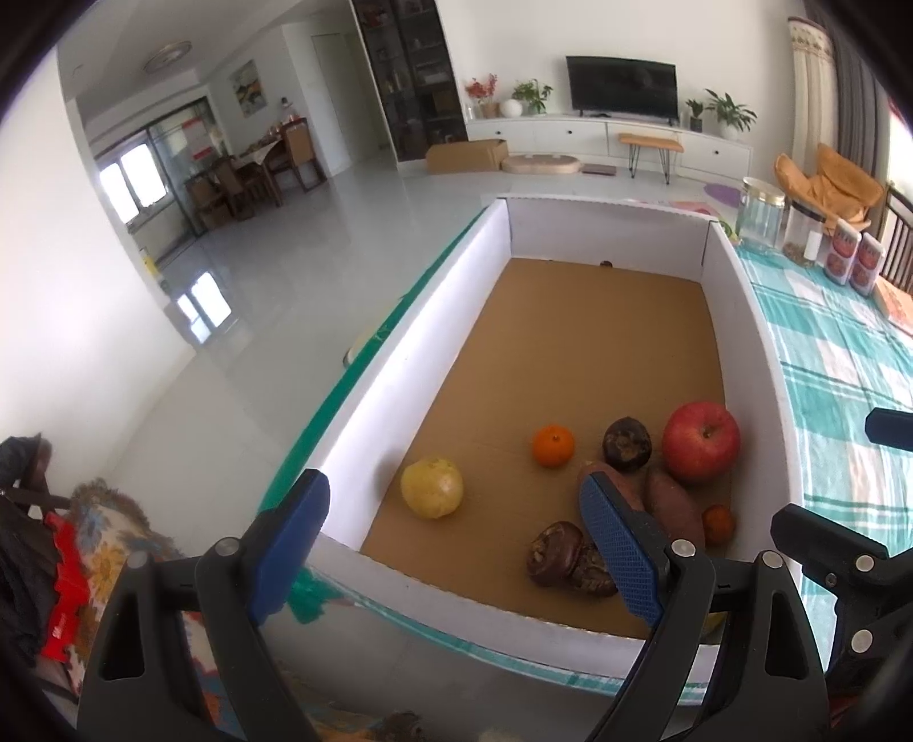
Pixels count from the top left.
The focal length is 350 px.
> Between the red apple and the image centre, which has the larger pixel x-coordinate, the centre or the object?
the object
> Should the operator aim the camera further left or right to push the red apple out of the frame sooner?
left
